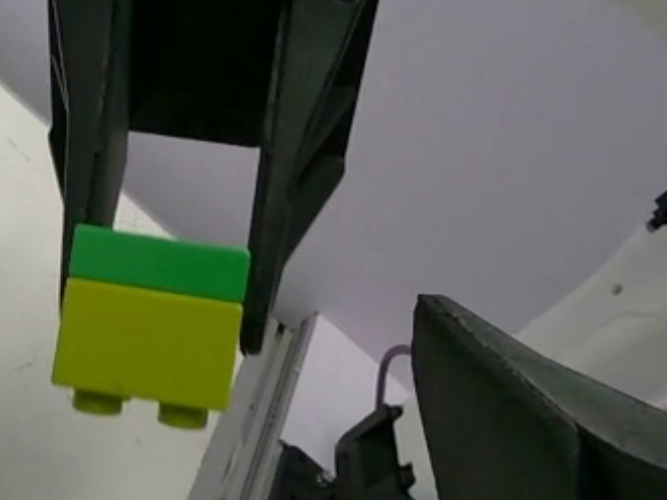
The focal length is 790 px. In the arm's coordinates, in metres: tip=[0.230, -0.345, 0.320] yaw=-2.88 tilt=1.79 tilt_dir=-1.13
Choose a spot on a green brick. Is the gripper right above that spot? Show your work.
Green brick: pixel (107, 255)
Going straight down, the gripper lands at: (192, 310)
Offset right in the image ≈ -0.020 m
Offset up in the image ≈ 0.000 m
Image right, in the arm's axes = (cos(yaw), sin(yaw)) = (cos(-2.88), sin(-2.88)) = (-0.966, -0.259)
Image up, in the arm's axes = (-sin(yaw), cos(yaw)) = (0.259, -0.966)
Move = offset right * image right + offset up * image up = -0.020 * (-0.966, -0.259) + 0.000 * (0.259, -0.966) = (0.019, 0.005) m
New position = tip + move = (0.230, -0.345) + (0.019, 0.005) = (0.249, -0.340) m
Distance to move = sqrt(0.019^2 + 0.005^2) = 0.01965 m
Lined up (within 0.02 m)? 0.01965 < 0.02, so yes
